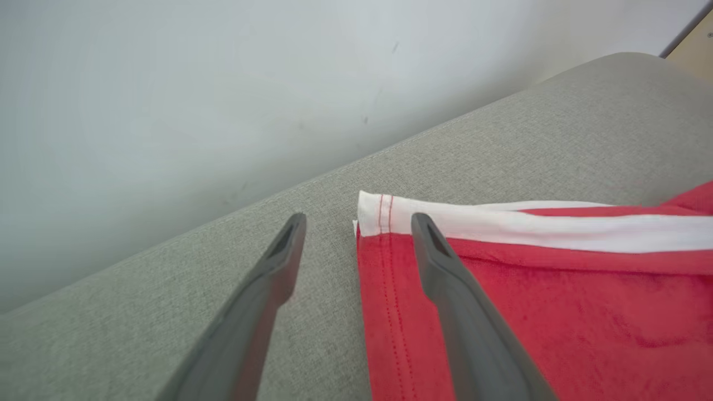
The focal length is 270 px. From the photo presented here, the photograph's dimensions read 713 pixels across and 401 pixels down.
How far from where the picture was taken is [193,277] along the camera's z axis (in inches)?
6.16

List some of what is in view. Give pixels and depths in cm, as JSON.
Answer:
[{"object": "plain pale wall", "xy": [167, 84], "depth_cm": 19.0}]

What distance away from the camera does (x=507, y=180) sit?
0.193 meters

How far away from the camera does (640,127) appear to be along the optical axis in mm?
231

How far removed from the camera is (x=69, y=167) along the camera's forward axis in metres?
0.198

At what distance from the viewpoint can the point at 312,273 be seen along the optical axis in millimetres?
155

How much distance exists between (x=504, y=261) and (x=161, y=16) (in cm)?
26.1

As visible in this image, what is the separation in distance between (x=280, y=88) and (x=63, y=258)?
277 millimetres

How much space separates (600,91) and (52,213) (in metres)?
0.518

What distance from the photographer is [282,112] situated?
258 mm

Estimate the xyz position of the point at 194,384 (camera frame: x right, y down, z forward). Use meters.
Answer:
(-0.031, 0.037, 0.051)

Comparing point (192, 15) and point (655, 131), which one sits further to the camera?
point (655, 131)

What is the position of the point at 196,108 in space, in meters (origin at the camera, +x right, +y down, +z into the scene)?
(-0.126, -0.067, 0.214)

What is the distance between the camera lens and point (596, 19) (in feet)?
1.244

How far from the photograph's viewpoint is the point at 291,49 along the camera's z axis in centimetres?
21.6

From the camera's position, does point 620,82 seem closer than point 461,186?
No

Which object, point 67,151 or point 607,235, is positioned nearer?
point 607,235

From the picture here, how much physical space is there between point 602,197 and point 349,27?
23.1 centimetres
